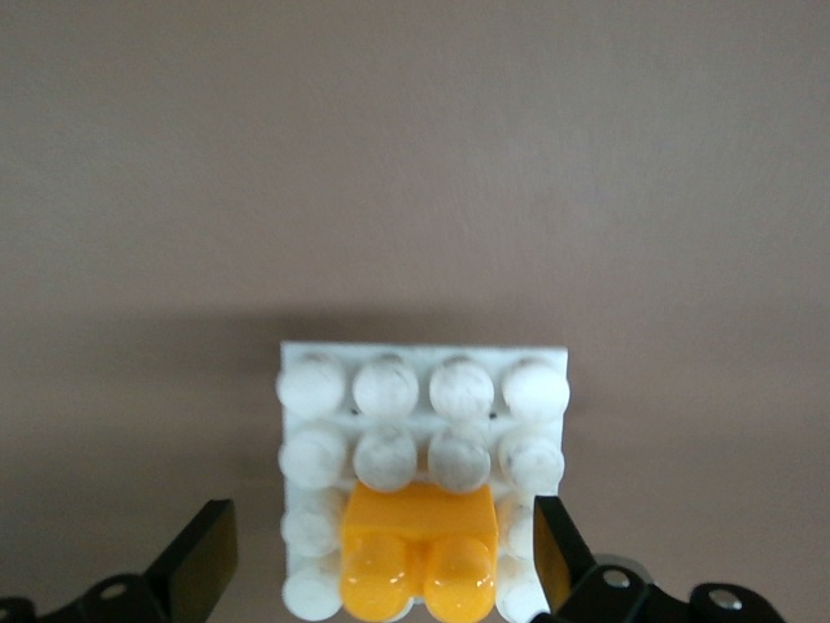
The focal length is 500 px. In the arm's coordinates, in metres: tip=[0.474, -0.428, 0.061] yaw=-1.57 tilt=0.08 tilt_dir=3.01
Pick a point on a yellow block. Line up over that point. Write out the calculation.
Yellow block: at (418, 550)
Spot straight below the gripper: (395, 451)
Offset right in the picture ≈ 0.010 m
Offset up in the picture ≈ -0.024 m
Picture right, in the arm's axes = (cos(yaw), sin(yaw)) = (cos(-1.57), sin(-1.57)) = (0.001, -1.000)
Picture up, in the arm's axes = (-sin(yaw), cos(yaw)) = (1.000, 0.001)
Move = offset right × picture right + offset up × picture up = 0.010 × (0.001, -1.000) + (-0.024) × (1.000, 0.001) = (-0.024, -0.010) m
New position = tip + move = (0.474, -0.428) + (-0.024, -0.010) = (0.450, -0.438) m
Distance to move = √((-0.024)² + (-0.010)²) = 0.026 m
Already lined up (within 0.02 m)? 0.026 ≥ 0.02, so no
